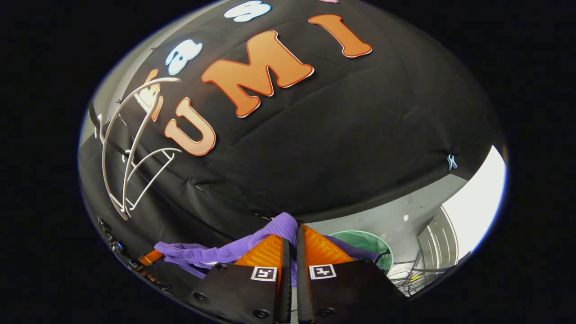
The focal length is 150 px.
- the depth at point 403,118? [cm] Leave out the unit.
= 50.7
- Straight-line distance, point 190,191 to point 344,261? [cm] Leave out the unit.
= 107.1
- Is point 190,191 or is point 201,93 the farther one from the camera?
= point 190,191
